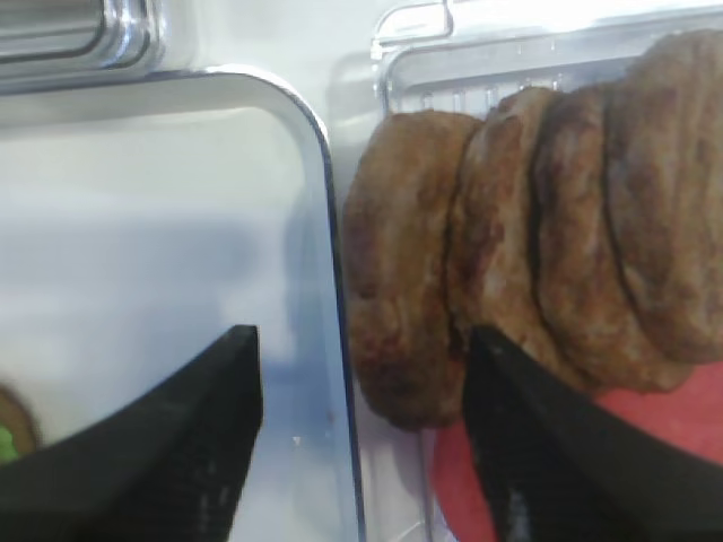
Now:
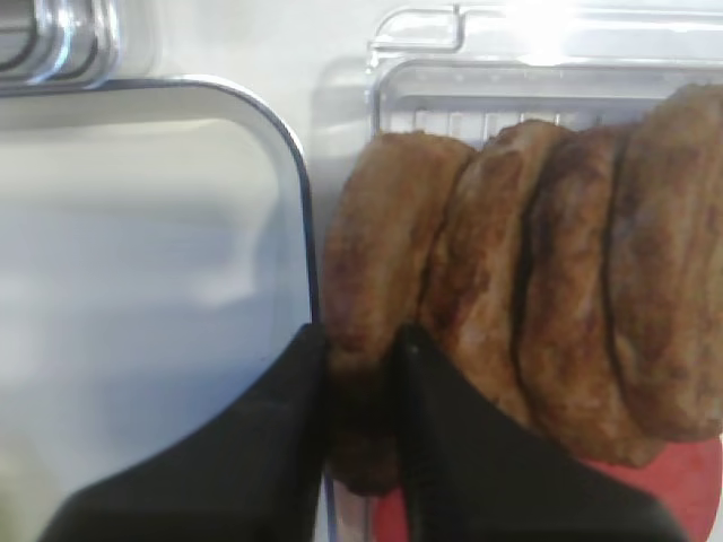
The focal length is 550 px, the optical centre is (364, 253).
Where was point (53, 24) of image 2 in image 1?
[117, 21]
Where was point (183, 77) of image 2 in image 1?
[219, 68]
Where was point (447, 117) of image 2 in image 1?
[453, 96]
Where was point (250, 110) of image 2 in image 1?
[276, 98]
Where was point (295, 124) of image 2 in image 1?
[317, 110]
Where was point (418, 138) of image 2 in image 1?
[426, 114]
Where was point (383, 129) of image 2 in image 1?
[393, 110]
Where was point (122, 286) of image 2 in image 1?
[165, 262]
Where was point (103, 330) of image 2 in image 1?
[149, 303]
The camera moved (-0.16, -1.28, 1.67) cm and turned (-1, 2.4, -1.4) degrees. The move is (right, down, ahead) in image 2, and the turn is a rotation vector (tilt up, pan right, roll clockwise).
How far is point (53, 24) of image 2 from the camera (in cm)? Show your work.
Same point in image 1: (117, 21)
Lens distortion: small
With the camera's turn undone = (117, 21) rotated by (1, -2.4, 1.4) degrees = (93, -2)
Shift in x = 93 - 53 = 40 px
Pixels from centre = 93 - 364 = -271 px
Depth = (focal length × move right - pixels from centre × move ahead) / shift = (550 × (-0.16) - (-271) × 1.67) / 40 = (-88 - (-452.57)) / 40 = 364.57 / 40 = 9.1 cm
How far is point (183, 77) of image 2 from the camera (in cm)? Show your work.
Same point in image 1: (219, 68)
Lens distortion: small
With the camera's turn undone = (219, 68) rotated by (1, -2.4, 1.4) degrees = (198, 51)
Shift in y = 51 - 77 = -26 px
Pixels from centre = 51 - 253 = -202 px
Depth = (focal length × move down - pixels from centre × move ahead) / shift = (550 × (-1.28) - (-202) × 1.67) / (-26) = (-704 - (-337.34)) / (-26) = -366.66 / (-26) = 14.1 cm
